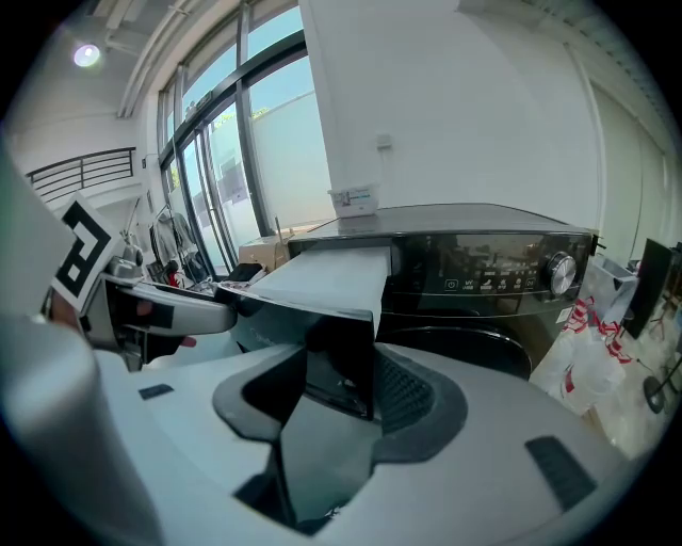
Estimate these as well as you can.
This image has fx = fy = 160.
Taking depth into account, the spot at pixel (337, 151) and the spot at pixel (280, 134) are 79 centimetres apart.
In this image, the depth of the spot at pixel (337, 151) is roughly 87 centimetres.
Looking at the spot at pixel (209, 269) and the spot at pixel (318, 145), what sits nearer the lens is the spot at pixel (318, 145).
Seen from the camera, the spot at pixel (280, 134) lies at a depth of 118 centimetres.
